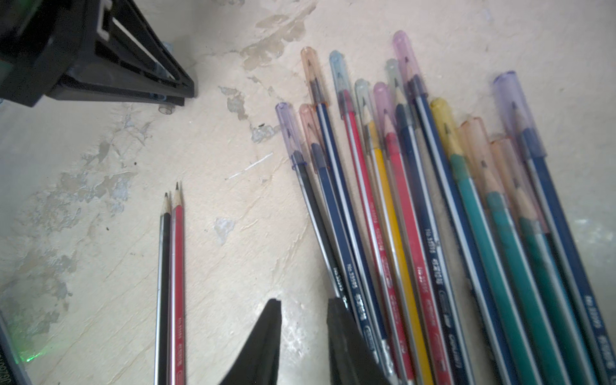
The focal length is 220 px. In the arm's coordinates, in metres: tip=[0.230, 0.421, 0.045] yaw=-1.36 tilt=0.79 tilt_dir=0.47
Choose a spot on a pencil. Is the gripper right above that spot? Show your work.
Pencil: at (178, 330)
Spot straight below the gripper: (319, 302)
Offset right in the image ≈ -0.094 m
Offset up in the image ≈ -0.020 m
Image right, in the arm's axes = (cos(yaw), sin(yaw)) = (cos(-1.36), sin(-1.36)) = (0.209, -0.978)
Image up, in the arm's axes = (-sin(yaw), cos(yaw)) = (0.978, 0.209)
Move = offset right × image right + offset up × image up = -0.094 × (0.209, -0.978) + (-0.020) × (0.978, 0.209) = (-0.039, 0.088) m
Target = tip + move = (0.230, 0.421) + (-0.039, 0.088) = (0.191, 0.509) m
Distance to move = √((-0.039)² + 0.088²) = 0.096 m
Lined up (within 0.02 m)? 0.096 ≥ 0.02, so no
